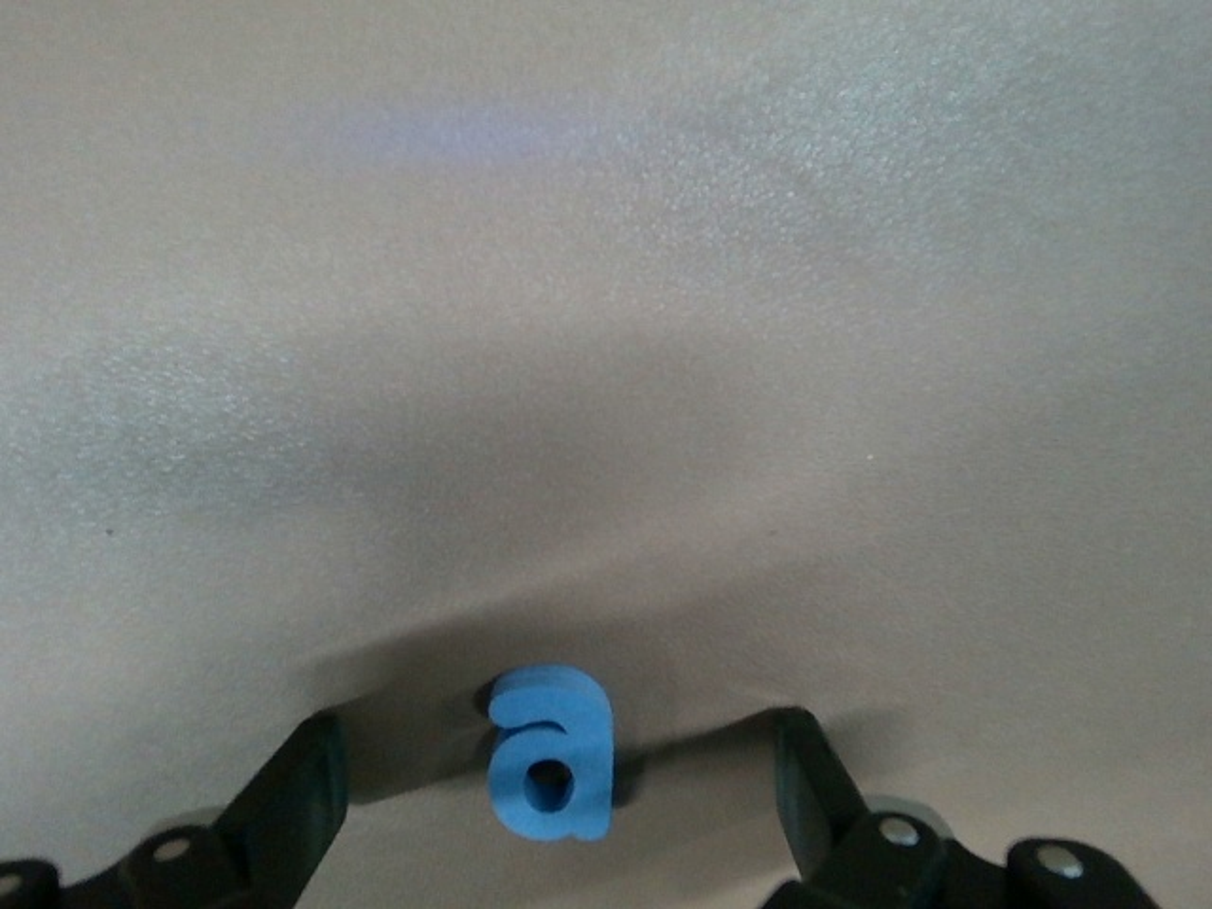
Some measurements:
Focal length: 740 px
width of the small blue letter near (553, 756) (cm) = 2.2
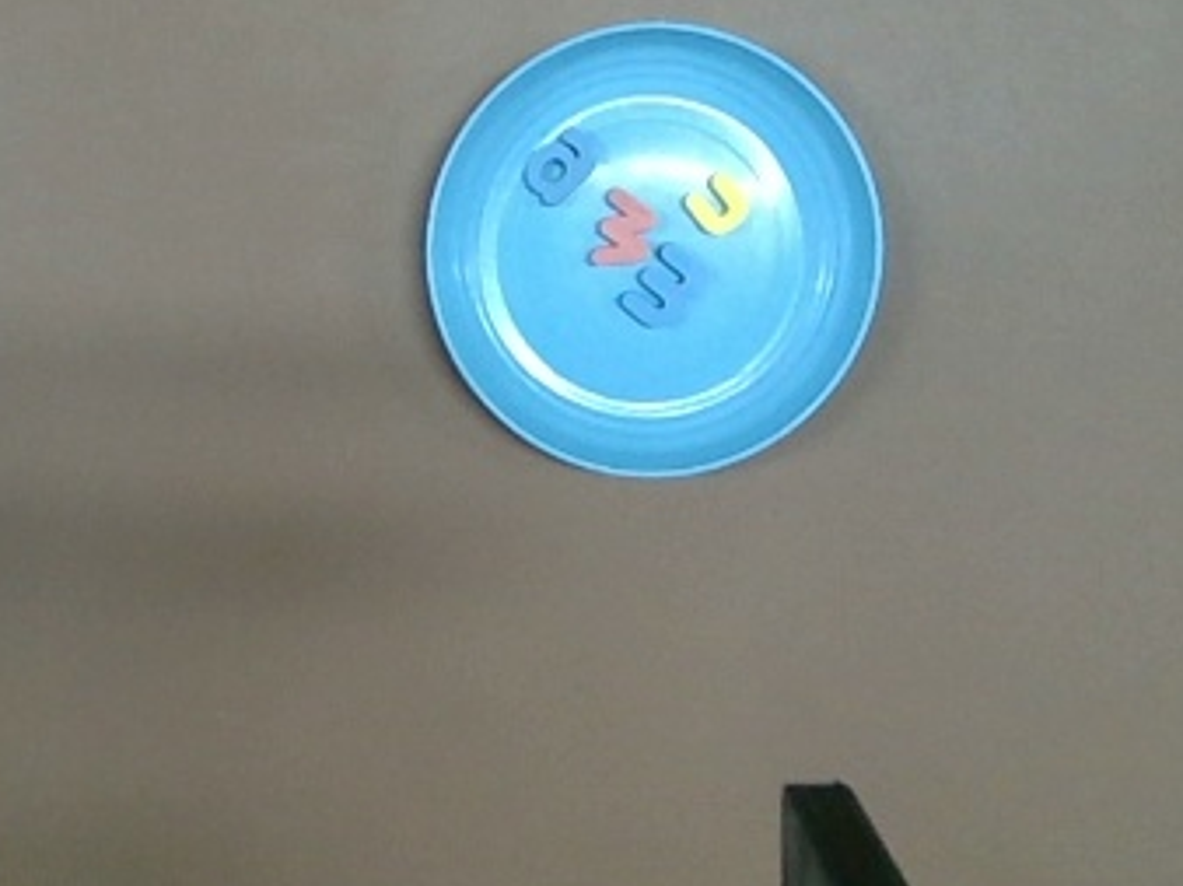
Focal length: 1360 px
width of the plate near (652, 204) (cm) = 19.6
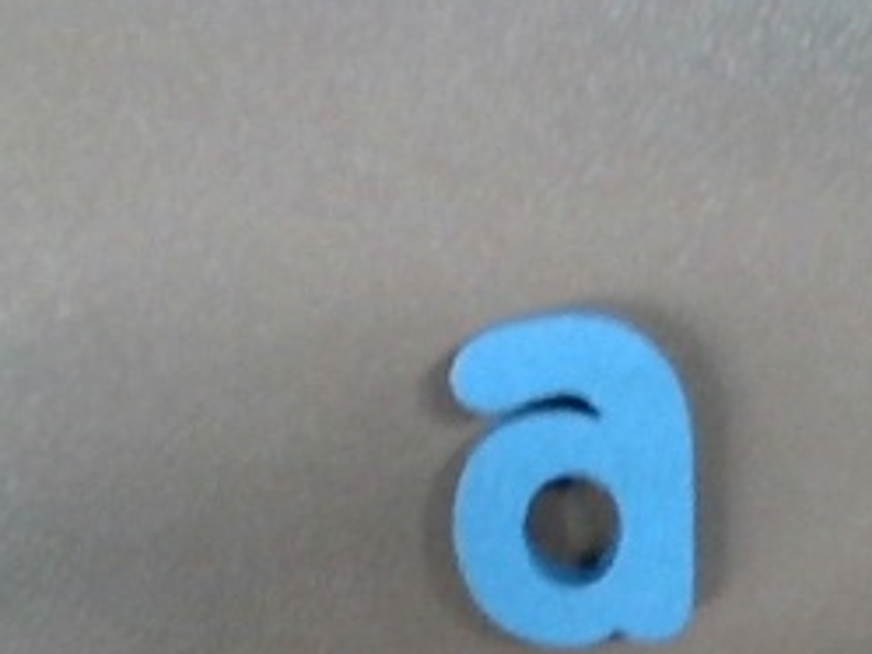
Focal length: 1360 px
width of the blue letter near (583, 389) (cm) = 2.3
